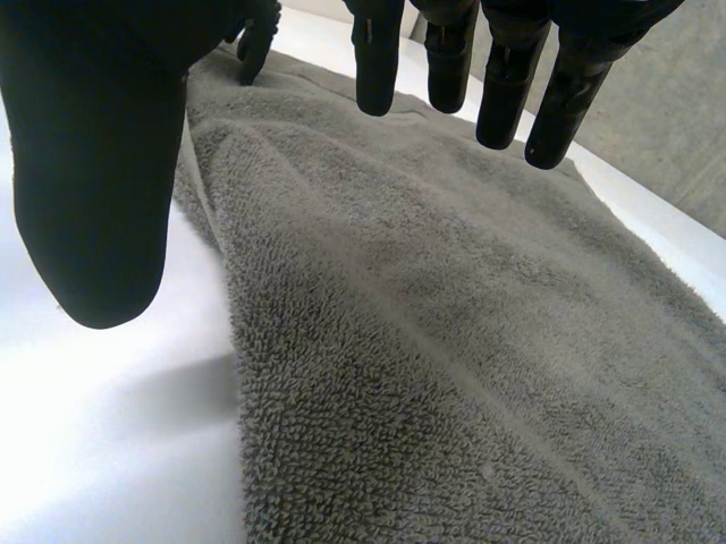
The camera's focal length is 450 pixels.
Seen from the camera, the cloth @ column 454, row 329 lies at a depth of 0.208 m.
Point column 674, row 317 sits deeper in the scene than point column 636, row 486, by 0.114 m.
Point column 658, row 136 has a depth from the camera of 0.589 m.
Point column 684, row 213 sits 0.572 m from the camera.
